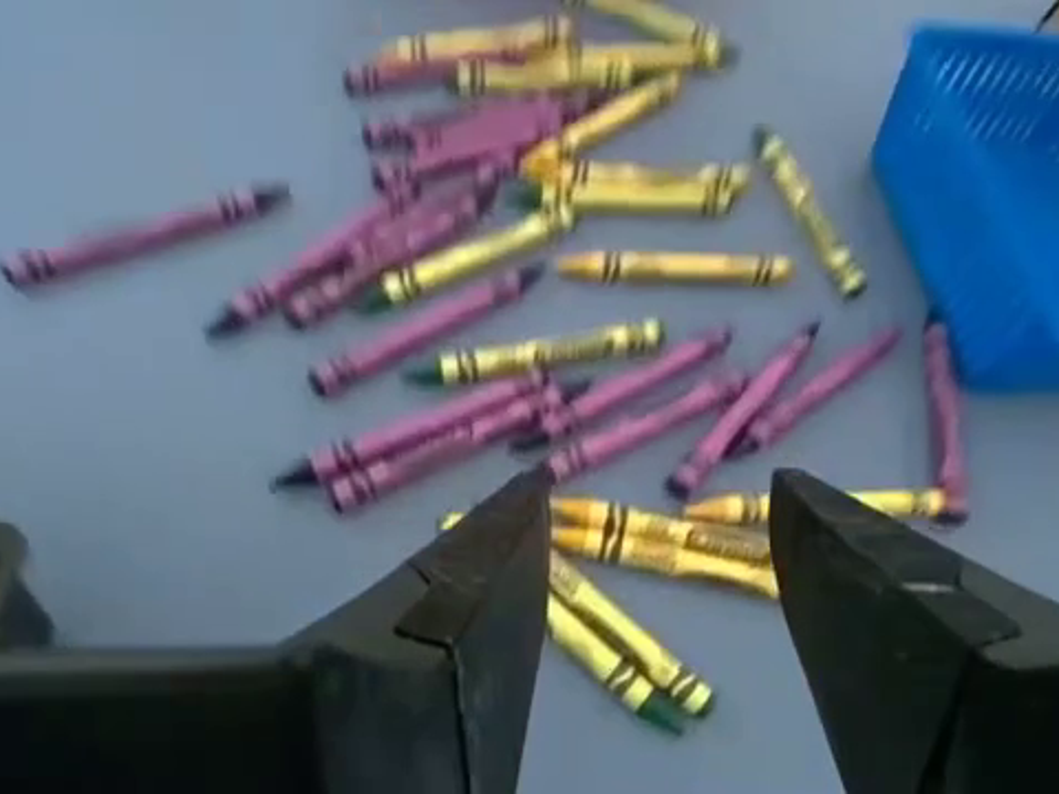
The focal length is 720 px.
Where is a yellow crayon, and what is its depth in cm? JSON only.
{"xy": [601, 265], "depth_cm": 26.8}
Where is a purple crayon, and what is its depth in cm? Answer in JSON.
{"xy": [36, 265], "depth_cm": 23.0}
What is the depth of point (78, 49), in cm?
27.7
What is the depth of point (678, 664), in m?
0.21
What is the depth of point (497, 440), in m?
0.23
